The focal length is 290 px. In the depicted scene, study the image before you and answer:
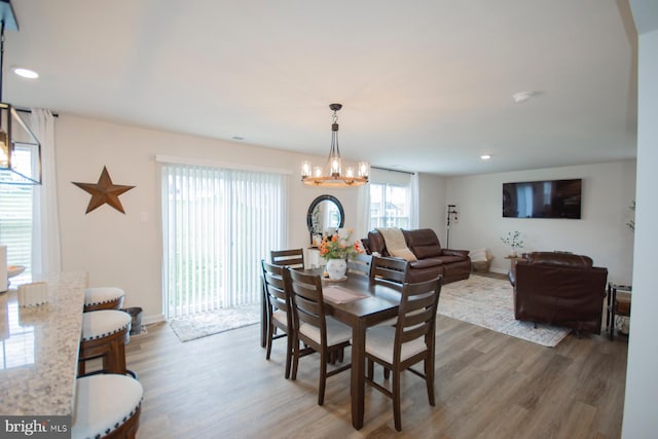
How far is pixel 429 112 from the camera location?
288 centimetres

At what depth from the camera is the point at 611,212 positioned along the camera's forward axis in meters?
5.55

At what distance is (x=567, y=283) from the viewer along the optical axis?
3.31 meters

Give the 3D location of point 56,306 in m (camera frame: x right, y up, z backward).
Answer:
(-1.42, -0.45, -1.50)

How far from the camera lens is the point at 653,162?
1201 millimetres

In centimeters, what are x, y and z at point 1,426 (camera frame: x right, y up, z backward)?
(-83, -53, -74)

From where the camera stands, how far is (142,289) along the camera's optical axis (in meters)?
3.61

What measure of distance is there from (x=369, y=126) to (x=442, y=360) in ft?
8.57

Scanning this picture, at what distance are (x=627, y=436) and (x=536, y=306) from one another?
2.58 meters

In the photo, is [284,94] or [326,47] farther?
[284,94]

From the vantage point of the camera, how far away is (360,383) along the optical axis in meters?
1.94

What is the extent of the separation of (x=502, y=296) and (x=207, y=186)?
5.06 m

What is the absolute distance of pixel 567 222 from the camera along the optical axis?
20.0ft

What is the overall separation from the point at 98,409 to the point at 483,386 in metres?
2.64

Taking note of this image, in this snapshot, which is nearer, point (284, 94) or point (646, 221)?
point (646, 221)

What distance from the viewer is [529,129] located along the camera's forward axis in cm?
341

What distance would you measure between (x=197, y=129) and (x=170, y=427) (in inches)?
119

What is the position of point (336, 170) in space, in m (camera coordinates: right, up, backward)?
(0.07, 0.46, -2.71)

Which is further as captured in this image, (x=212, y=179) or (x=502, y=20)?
(x=212, y=179)

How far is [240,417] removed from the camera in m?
2.03

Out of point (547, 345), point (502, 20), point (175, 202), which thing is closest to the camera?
point (502, 20)

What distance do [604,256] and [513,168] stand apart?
93.6 inches

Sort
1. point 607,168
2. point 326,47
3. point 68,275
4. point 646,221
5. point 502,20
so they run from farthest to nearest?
point 607,168
point 68,275
point 326,47
point 502,20
point 646,221
